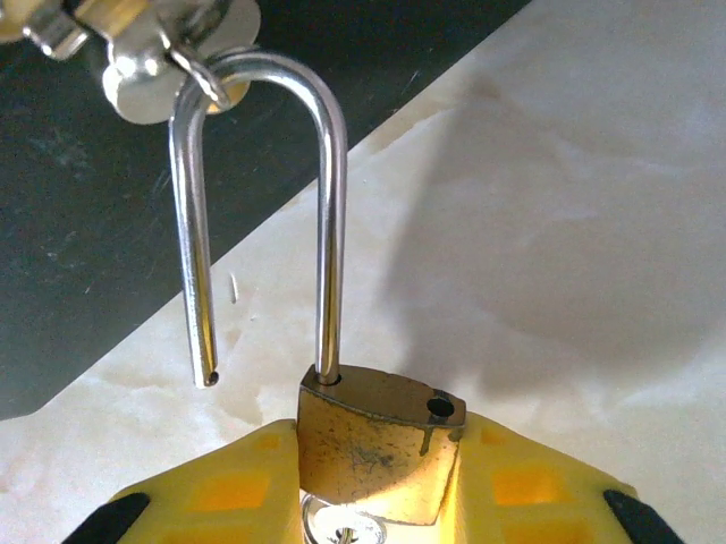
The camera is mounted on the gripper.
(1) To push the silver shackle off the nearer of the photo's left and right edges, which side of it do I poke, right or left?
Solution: right
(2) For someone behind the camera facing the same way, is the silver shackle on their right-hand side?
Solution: no
